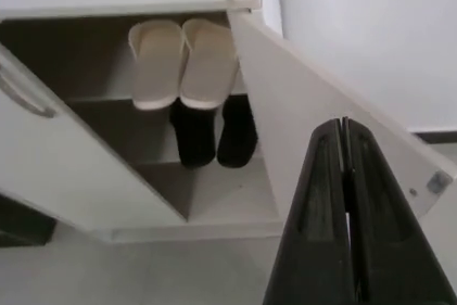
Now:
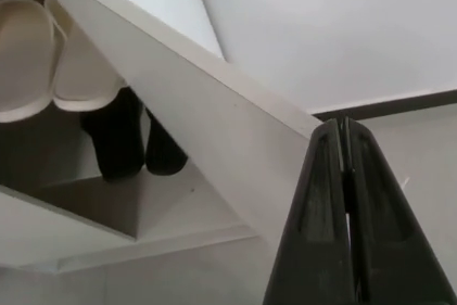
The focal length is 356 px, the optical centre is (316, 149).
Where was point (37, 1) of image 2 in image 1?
[177, 23]
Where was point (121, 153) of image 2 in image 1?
[197, 146]
